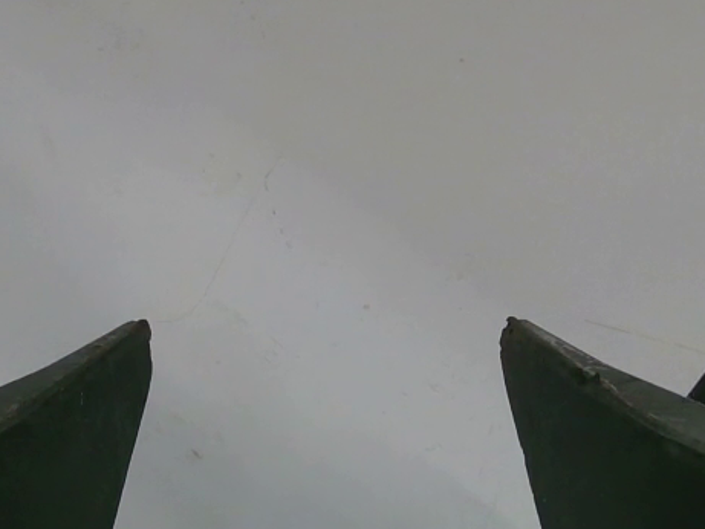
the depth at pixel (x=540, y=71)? 15.5 inches.
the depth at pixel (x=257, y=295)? 17.0 inches.
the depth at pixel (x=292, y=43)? 17.1 inches.
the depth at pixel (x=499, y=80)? 15.8 inches.
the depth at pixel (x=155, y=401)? 17.7 inches.
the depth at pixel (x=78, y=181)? 18.6 inches.
